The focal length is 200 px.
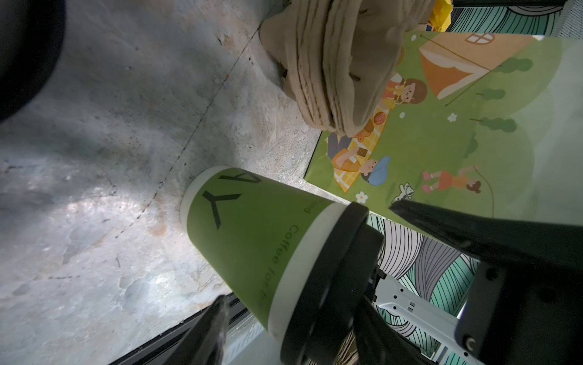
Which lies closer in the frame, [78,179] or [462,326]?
[78,179]

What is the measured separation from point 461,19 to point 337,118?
84.1cm

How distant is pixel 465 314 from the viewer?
5.05 inches

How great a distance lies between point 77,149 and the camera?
0.09 meters

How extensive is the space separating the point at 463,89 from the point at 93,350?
1.242ft

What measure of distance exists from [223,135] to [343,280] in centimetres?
12.3

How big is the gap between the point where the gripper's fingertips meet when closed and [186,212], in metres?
0.09

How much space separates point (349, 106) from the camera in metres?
0.14

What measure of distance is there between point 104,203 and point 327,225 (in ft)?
0.38

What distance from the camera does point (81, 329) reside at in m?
0.12

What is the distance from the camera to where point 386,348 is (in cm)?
6.4

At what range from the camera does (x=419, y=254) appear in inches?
27.49

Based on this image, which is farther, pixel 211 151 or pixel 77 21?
pixel 211 151

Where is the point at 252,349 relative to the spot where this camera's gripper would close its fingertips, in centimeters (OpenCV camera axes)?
(-6.0, 21.3, 26.3)

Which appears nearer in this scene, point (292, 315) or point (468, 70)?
point (292, 315)

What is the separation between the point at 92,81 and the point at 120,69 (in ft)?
0.04

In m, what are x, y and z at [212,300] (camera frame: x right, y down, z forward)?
(-0.079, 0.110, 0.216)

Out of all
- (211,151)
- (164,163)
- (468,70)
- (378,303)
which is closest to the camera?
(164,163)

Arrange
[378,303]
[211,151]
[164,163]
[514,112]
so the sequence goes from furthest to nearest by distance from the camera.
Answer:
[378,303] > [514,112] > [211,151] > [164,163]

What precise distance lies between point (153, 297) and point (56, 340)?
4.9 cm

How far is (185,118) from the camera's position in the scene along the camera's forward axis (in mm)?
126

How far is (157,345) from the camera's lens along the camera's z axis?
171 mm

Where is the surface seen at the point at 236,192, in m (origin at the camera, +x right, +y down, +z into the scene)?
(-0.031, 0.003, 0.124)

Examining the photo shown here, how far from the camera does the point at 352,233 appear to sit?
88 millimetres

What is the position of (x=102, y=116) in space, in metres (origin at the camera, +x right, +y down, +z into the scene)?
(-0.086, -0.031, 0.094)

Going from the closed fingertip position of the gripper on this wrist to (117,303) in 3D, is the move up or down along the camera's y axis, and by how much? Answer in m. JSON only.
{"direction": "down", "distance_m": 0.019}

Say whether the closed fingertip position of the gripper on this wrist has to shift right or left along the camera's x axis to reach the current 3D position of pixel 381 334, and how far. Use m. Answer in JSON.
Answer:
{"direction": "right", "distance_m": 0.033}
